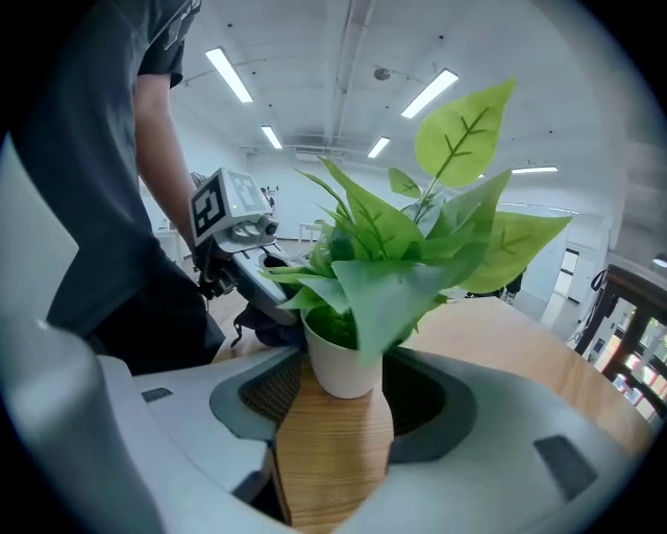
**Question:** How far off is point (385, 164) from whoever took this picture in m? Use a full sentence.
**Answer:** Point (385, 164) has a depth from the camera of 4.42 meters.

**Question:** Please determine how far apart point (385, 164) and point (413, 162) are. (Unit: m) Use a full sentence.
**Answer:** Between point (385, 164) and point (413, 162), the distance is 1.01 meters.

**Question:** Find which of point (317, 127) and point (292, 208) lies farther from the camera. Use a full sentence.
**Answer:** Of point (317, 127) and point (292, 208), the camera is farther from point (292, 208).

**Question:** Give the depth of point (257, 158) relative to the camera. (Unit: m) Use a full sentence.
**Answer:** Seen from the camera, point (257, 158) lies at a depth of 4.44 meters.

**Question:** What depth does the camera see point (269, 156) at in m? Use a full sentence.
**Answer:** Relative to the camera, point (269, 156) sits at a depth of 4.47 meters.

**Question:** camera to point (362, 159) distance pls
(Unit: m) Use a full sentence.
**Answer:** The depth of point (362, 159) is 4.35 meters.

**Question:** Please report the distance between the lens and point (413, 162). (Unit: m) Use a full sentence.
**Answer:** From where the picture was taken, point (413, 162) is about 4.36 meters away.

